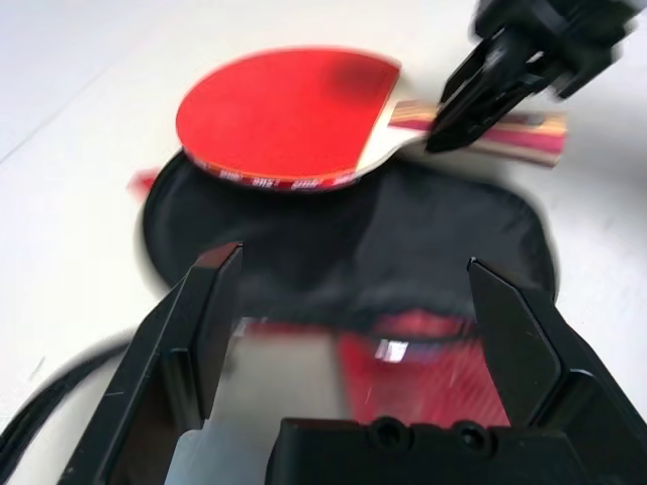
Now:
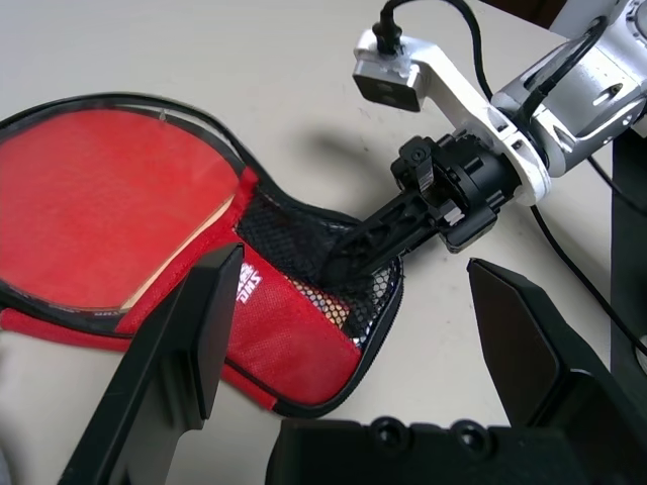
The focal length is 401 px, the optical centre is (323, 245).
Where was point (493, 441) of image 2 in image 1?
on the gripper
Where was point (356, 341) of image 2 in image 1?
hidden
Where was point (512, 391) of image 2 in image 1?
on the gripper
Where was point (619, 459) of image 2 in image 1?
on the gripper
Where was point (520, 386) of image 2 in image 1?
on the gripper
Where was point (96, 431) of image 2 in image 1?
on the gripper
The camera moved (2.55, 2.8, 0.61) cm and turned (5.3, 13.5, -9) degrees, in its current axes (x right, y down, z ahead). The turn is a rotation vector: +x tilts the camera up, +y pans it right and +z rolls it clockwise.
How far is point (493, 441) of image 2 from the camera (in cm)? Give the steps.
In image 1: it moves with the camera, so can't triangulate
Depth ~ 6.1 cm
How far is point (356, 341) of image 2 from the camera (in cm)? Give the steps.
In image 1: hidden, so can't triangulate
Depth ~ 24.5 cm
